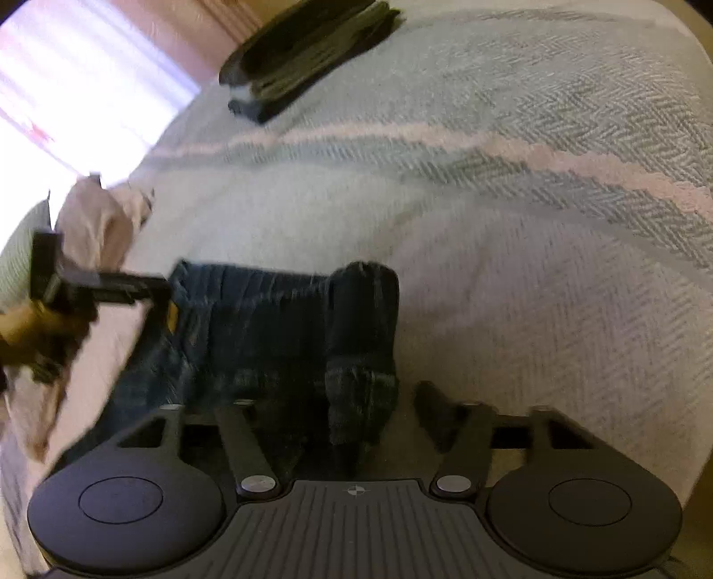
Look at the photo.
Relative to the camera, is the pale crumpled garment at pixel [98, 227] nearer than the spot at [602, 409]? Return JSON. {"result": false}
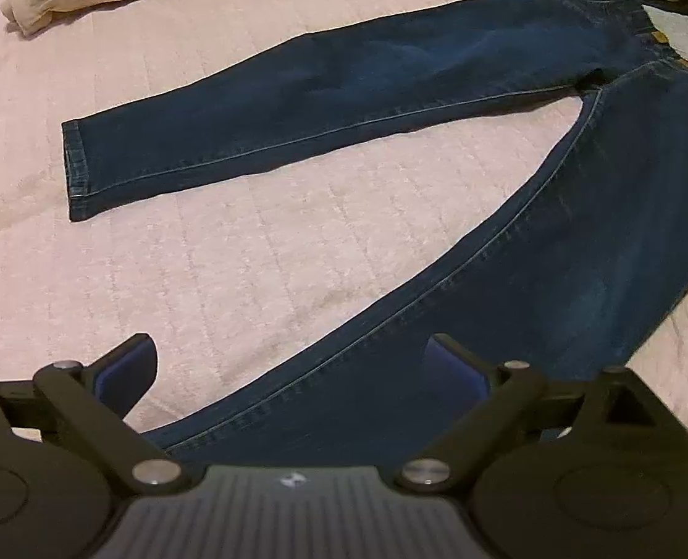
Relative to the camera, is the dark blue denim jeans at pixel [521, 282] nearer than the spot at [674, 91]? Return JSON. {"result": true}
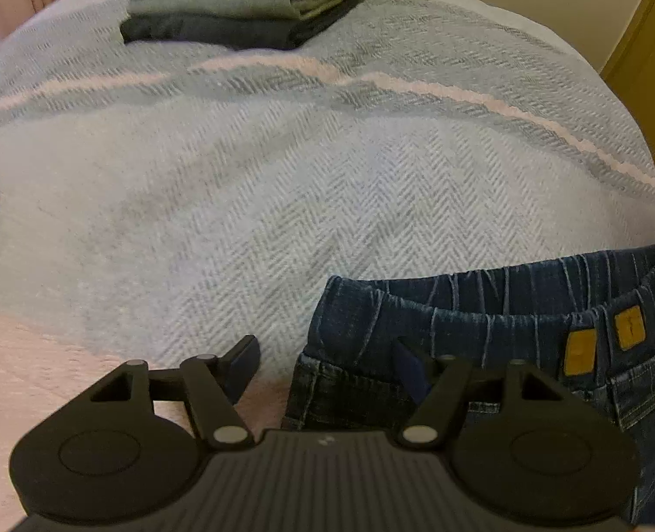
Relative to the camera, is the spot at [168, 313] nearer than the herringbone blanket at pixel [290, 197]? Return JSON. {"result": true}
